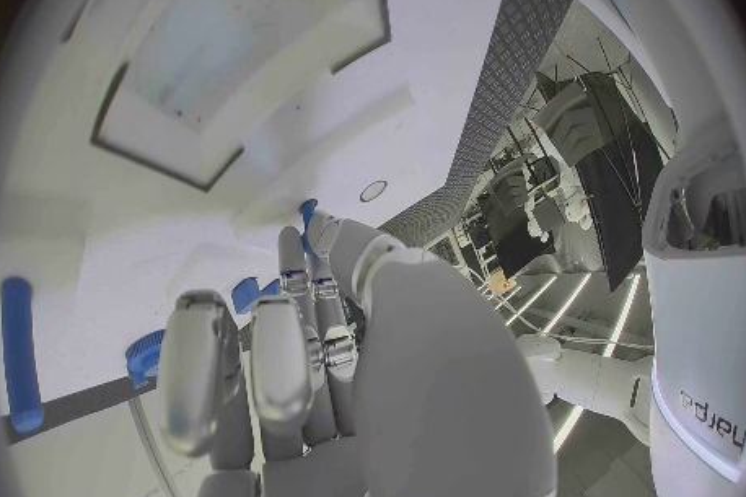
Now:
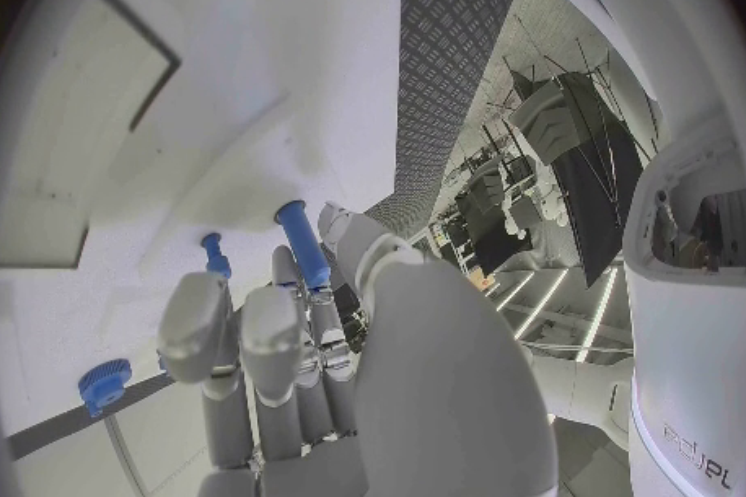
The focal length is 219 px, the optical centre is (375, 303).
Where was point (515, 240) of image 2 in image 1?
[538, 242]
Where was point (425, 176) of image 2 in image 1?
[468, 168]
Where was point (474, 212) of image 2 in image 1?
[497, 213]
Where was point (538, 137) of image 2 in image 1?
[562, 138]
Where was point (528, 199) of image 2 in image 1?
[551, 201]
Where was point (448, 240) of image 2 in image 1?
[469, 241]
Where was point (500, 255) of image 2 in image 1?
[522, 257]
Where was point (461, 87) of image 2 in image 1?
[508, 89]
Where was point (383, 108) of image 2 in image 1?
[456, 101]
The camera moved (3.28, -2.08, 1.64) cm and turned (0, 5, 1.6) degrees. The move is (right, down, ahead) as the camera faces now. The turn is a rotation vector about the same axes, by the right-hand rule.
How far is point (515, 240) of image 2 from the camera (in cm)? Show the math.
Same point in image 1: (538, 242)
Lens distortion: too large to triangulate
Depth: about 251.1 cm
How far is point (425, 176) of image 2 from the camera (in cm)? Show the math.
Same point in image 1: (468, 168)
Lens distortion: too large to triangulate
Depth: about 23.7 cm
